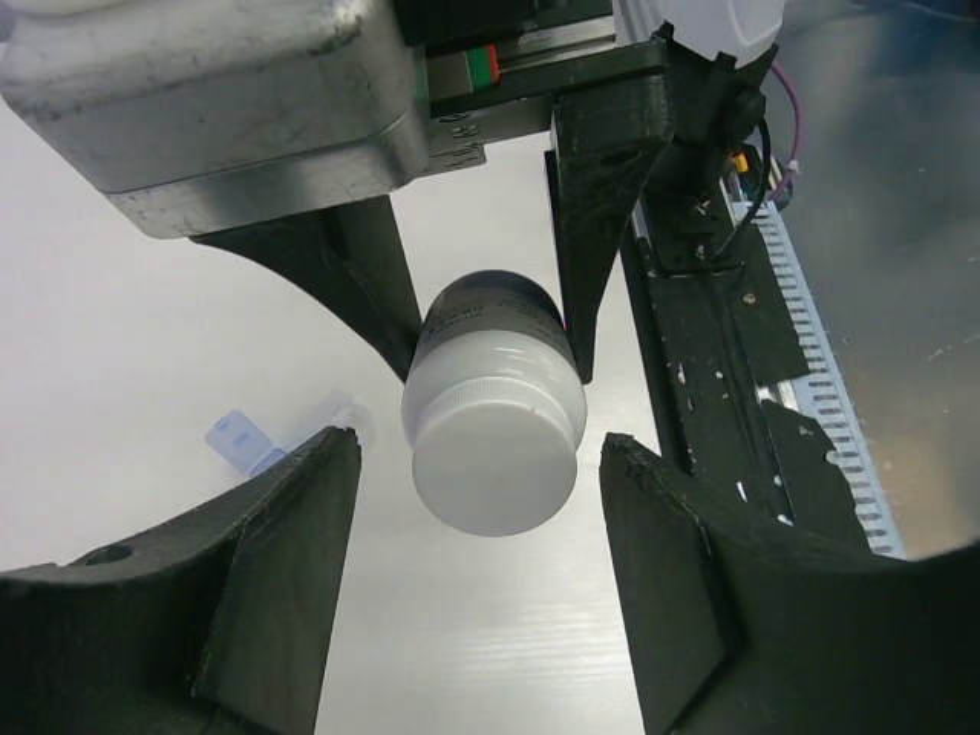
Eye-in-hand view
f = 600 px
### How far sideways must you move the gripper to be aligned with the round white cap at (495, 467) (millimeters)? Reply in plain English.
For the fingers to line up with the round white cap at (495, 467), the hand should shift 4 millimetres right.

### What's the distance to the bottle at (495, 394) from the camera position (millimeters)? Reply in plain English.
The distance between the lens and the bottle at (495, 394) is 135 millimetres.

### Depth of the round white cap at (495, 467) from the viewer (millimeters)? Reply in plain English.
The distance from the camera to the round white cap at (495, 467) is 139 millimetres.

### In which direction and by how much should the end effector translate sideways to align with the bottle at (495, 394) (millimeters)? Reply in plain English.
Centering the tool tip on the bottle at (495, 394) calls for a sideways translation of 4 millimetres right.

